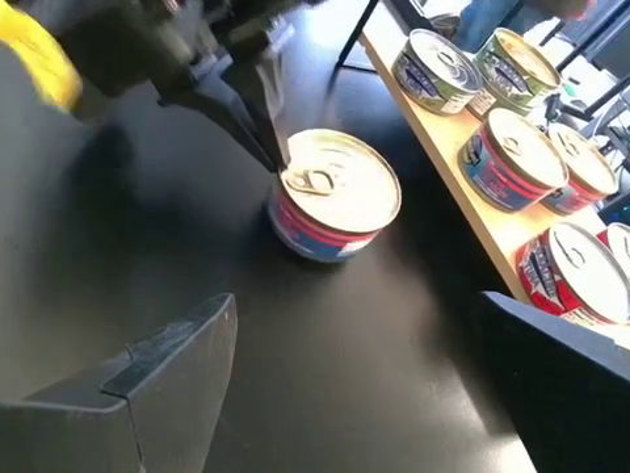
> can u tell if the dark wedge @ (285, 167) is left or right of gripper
Left.
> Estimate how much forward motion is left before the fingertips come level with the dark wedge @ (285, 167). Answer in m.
0.166m.
